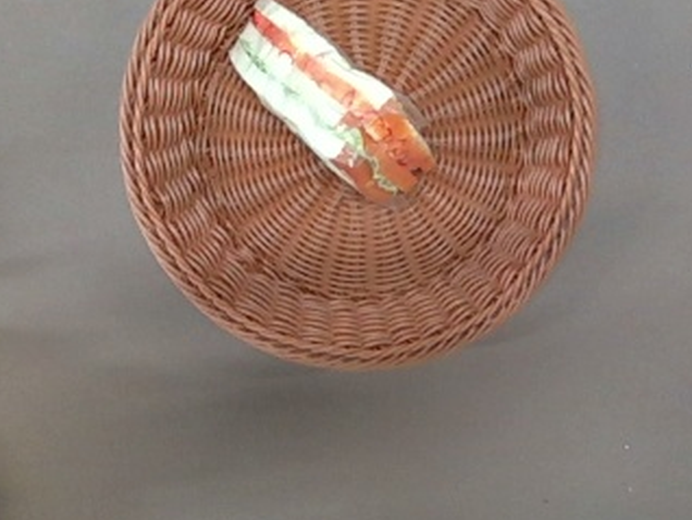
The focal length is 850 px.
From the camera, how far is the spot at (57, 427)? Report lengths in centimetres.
63.7 cm from the camera.
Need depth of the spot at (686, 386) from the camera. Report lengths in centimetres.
The spot at (686, 386) sits about 60.8 cm away.
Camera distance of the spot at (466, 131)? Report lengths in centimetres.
I'd say 56.3 cm.
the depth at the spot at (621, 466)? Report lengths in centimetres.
About 62.5 cm from the camera.
